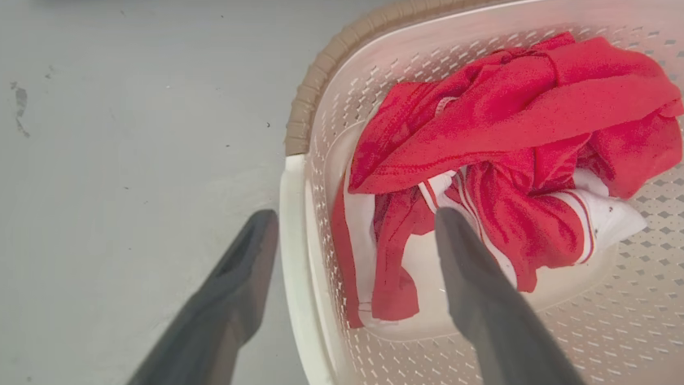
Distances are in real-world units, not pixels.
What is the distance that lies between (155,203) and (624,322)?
16.39 inches

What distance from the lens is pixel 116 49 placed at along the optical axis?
361 mm

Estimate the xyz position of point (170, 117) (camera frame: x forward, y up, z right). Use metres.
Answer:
(0.363, 0.067, -0.151)

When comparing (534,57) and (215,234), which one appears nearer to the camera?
(534,57)

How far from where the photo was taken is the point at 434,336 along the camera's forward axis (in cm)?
33.8

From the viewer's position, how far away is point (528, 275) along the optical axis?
1.021 ft

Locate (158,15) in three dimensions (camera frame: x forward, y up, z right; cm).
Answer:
(36.2, 15.8, -16.3)

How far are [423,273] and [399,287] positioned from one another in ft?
0.114

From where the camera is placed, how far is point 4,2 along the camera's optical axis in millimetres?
356

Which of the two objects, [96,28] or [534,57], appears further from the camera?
[96,28]

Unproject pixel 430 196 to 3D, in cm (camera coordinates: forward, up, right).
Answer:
(31.5, -0.3, 7.0)

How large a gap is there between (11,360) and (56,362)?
40 millimetres

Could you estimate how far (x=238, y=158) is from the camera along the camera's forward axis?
1.200 ft

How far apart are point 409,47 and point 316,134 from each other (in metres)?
0.080

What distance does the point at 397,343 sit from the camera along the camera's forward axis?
329mm

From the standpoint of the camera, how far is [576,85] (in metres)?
0.255

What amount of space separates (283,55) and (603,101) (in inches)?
10.28

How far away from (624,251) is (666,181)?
0.073 m

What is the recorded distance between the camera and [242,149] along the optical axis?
1.201 feet

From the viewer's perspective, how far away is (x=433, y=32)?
23.0 cm
